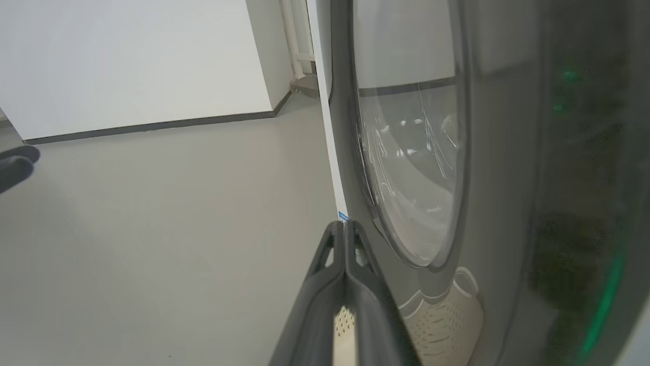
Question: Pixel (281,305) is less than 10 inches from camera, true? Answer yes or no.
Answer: No.

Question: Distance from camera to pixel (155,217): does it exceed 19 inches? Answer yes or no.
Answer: Yes.

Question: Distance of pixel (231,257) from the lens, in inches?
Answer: 29.3

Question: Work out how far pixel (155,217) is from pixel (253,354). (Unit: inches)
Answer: 24.3

